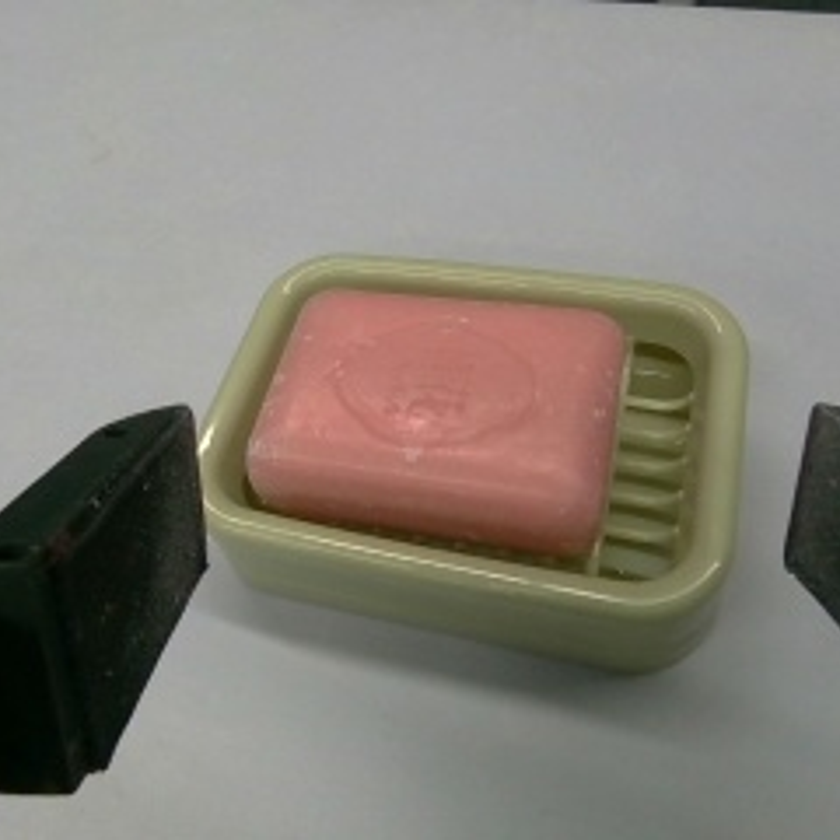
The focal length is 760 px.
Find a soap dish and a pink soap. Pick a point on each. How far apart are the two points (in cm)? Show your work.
Soap dish: at (610, 610), depth ≈ 14.5 cm
Pink soap: at (435, 425), depth ≈ 15.7 cm
Gap across the image ≈ 4.9 cm
Depth gap = 15.7 - 14.5 = 1.2 cm
Distance = sqrt(gap across the image^2 + depth gap^2) = sqrt(4.9^2 + 1.2^2) = 5.0 cm
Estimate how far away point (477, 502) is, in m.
0.152
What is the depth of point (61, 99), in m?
0.322
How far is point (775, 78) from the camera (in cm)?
26.1
